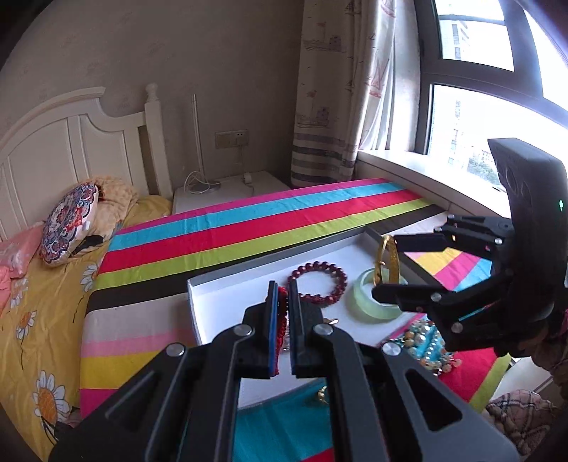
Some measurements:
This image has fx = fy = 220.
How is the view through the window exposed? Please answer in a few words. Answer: Very bright and largely overexposed.
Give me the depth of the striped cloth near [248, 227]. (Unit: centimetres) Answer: 41.5
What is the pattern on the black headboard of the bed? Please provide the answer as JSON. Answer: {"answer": "The headboard is white rather than black, and no printed pattern is visible on it."}
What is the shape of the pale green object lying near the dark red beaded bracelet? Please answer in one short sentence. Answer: It is ring-shaped.
